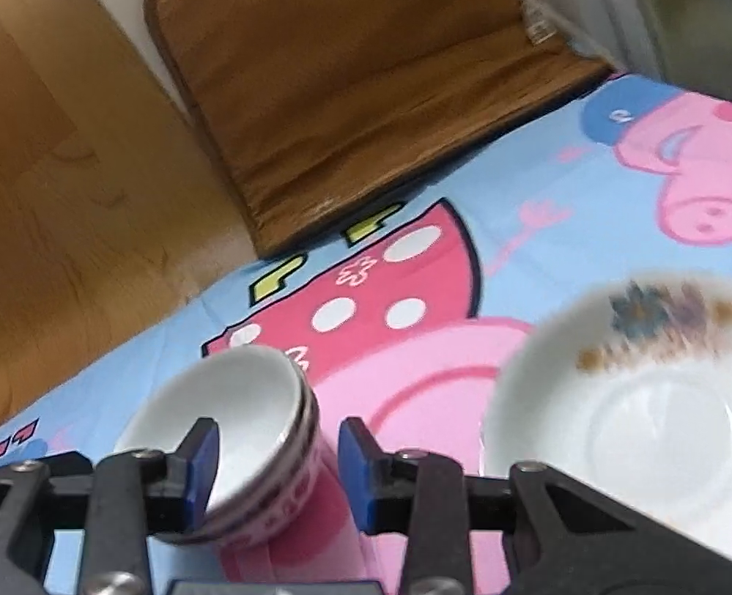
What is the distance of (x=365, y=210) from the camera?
452 mm

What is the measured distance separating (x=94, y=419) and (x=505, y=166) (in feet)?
1.21

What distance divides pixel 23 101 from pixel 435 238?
1.311ft

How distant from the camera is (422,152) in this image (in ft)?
1.47

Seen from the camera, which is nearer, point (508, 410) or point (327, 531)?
point (508, 410)

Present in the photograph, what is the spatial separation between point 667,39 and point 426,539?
60.8cm

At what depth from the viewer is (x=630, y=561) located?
6.0 cm

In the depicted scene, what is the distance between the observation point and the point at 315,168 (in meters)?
0.51

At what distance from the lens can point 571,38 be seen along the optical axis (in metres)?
0.53

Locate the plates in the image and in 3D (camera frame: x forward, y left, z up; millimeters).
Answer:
(664, 418), at (162, -102, -39)

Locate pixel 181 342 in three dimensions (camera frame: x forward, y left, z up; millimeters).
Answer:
(422, 148, -37)

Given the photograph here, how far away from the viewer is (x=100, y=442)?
35.1cm

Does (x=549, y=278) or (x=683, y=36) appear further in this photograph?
(x=683, y=36)

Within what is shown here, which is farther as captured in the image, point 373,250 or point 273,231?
point 273,231

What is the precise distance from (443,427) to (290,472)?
0.07 m

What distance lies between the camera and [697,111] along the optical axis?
1.022 ft

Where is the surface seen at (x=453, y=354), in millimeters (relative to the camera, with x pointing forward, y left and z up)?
(259, -42, -27)

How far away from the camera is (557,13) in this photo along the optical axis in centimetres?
52.0
